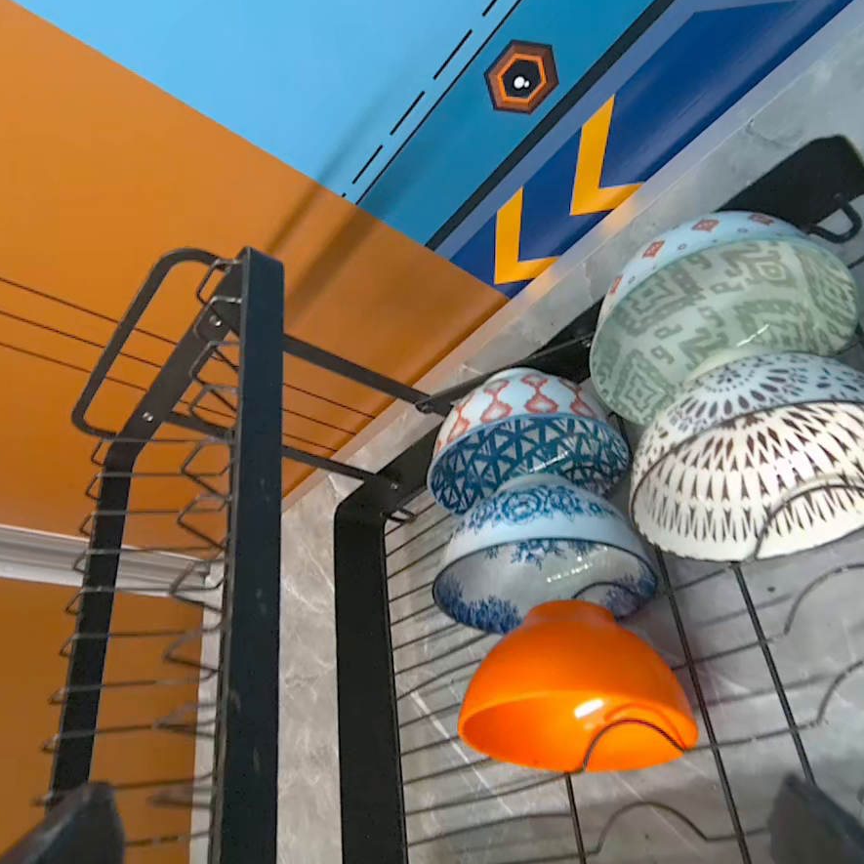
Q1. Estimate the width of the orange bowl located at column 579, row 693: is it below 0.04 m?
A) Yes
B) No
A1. B

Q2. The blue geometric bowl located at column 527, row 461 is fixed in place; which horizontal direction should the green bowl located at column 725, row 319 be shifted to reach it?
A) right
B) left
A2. B

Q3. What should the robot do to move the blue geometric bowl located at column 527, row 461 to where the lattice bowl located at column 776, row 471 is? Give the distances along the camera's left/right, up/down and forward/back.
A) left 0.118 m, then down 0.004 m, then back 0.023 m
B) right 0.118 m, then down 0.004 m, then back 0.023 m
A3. B

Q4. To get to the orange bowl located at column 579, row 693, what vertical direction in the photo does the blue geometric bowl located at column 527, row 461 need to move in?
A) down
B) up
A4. A

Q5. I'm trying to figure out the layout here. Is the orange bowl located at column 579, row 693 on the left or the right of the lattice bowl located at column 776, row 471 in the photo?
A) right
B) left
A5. B

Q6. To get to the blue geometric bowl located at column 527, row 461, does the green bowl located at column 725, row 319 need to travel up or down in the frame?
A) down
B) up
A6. A

